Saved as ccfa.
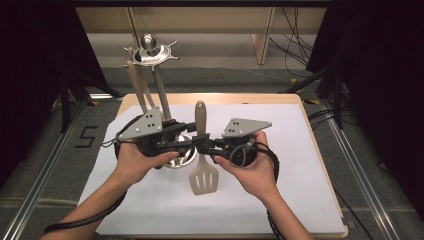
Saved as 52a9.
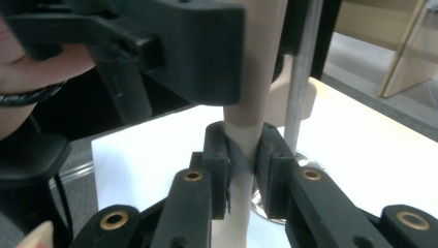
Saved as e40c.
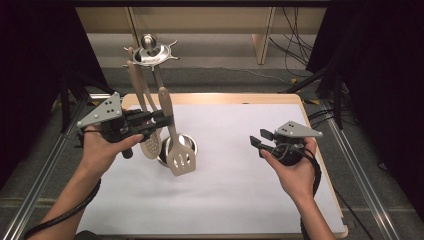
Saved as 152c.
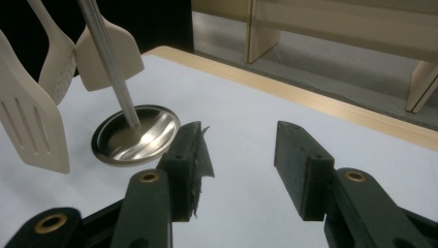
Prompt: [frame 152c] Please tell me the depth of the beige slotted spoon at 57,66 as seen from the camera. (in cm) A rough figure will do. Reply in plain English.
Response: The depth of the beige slotted spoon at 57,66 is 27 centimeters.

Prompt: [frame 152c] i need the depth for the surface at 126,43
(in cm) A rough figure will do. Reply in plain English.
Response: From where the picture was taken, the surface at 126,43 is about 33 centimeters away.

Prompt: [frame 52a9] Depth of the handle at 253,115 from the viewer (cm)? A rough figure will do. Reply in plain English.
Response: The image puts the handle at 253,115 at a depth of 8 centimeters.

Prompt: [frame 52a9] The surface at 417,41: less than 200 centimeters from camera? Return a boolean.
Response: true

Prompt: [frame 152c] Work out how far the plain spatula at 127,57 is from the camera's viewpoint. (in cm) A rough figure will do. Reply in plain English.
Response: The distance between the lens and the plain spatula at 127,57 is 34 centimeters.

